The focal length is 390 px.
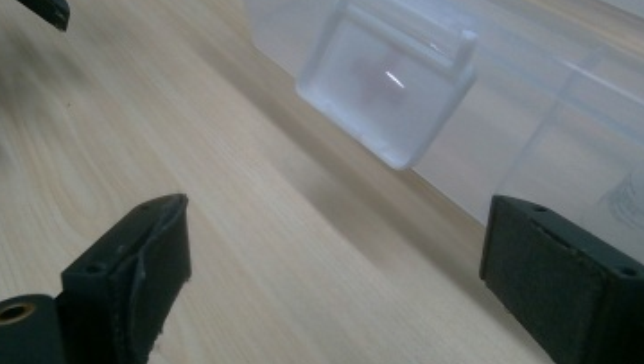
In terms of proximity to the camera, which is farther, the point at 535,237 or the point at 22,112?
the point at 22,112

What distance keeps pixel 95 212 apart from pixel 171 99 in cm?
8.9

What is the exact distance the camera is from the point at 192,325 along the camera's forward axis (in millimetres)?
177

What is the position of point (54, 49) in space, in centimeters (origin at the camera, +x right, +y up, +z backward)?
(-20.3, 10.1, -28.3)

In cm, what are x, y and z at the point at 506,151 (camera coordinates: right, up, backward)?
(7.6, 1.3, -16.6)

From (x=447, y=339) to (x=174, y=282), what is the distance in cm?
13.4

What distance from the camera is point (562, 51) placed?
10.87 inches

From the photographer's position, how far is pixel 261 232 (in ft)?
0.663

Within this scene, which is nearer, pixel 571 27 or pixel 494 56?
pixel 494 56

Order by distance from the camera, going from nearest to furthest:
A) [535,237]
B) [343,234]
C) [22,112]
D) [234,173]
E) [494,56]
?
1. [535,237]
2. [494,56]
3. [343,234]
4. [234,173]
5. [22,112]

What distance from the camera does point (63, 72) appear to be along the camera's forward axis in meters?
0.270

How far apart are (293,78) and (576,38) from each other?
200 mm

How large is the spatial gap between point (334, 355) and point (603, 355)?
11.9 cm

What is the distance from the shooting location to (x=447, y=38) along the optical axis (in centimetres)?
13.7

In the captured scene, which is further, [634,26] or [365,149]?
[634,26]

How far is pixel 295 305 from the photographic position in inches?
7.17

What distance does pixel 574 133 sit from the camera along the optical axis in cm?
13.7

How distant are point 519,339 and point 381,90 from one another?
0.125 metres

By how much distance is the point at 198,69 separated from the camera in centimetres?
27.0

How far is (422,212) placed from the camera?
0.209m

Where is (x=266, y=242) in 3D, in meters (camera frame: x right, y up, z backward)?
(-0.029, -0.031, -0.199)

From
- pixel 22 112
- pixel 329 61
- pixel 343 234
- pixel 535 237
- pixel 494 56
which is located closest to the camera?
pixel 535 237

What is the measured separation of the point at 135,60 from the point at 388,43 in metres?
0.202
